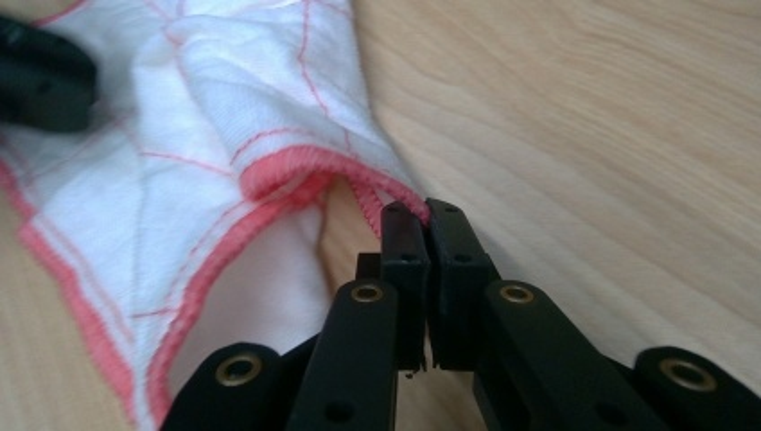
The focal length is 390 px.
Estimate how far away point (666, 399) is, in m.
0.053
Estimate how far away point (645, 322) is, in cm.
9.7
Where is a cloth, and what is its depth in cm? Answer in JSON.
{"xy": [167, 198], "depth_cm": 11.4}
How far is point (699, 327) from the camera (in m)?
0.095
